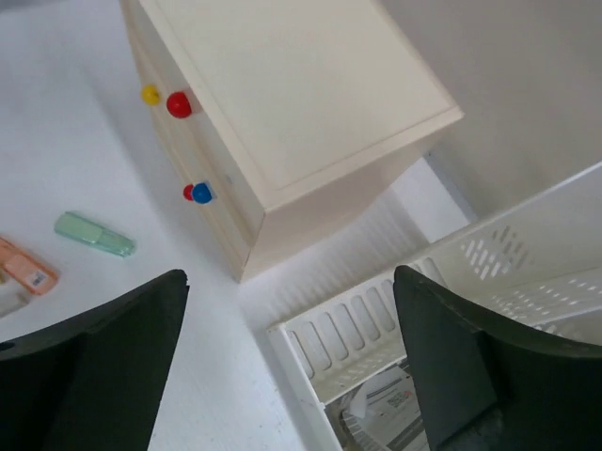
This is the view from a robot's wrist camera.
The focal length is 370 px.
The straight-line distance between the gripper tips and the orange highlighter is 14.5 inches.
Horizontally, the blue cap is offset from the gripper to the left.
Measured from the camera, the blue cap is 13.1 inches away.
